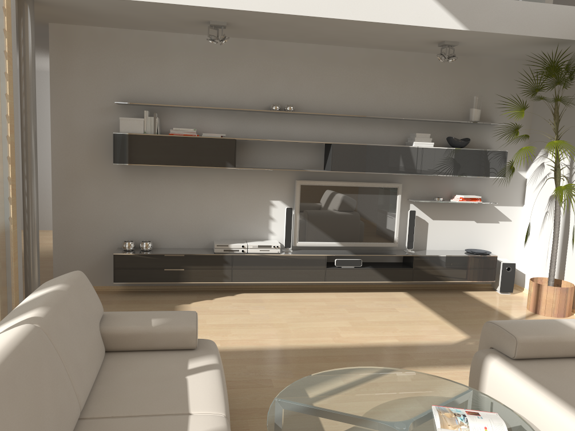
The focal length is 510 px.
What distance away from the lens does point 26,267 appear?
4.39 meters

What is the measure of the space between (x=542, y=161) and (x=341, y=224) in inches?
95.4

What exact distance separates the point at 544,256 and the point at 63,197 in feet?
17.3

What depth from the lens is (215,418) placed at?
2.17 meters

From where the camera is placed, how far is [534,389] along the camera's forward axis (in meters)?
2.57

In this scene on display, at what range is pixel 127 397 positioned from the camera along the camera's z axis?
2291 mm

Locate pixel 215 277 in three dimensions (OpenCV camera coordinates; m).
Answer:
(-0.75, 0.65, 5.30)

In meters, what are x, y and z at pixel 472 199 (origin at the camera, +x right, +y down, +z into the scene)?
(2.10, -0.18, 5.78)

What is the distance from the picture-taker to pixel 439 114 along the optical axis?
5804 mm

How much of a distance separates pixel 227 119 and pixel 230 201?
2.85 ft

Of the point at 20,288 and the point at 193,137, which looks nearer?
the point at 20,288

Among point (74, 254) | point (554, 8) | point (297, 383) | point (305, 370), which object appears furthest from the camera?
point (74, 254)

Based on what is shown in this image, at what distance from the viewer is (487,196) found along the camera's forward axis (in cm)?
605

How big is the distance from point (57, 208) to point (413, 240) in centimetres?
394

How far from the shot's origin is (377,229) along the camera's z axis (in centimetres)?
577

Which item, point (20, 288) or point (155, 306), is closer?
point (20, 288)

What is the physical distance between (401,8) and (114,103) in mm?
2941

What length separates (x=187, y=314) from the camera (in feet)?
9.83

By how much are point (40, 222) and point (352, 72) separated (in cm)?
619

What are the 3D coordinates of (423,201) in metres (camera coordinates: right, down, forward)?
(1.52, -0.15, 5.70)

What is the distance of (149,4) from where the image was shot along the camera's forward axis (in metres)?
4.16

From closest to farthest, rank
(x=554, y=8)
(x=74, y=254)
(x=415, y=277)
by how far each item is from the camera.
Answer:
1. (x=554, y=8)
2. (x=74, y=254)
3. (x=415, y=277)

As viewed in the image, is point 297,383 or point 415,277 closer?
point 297,383
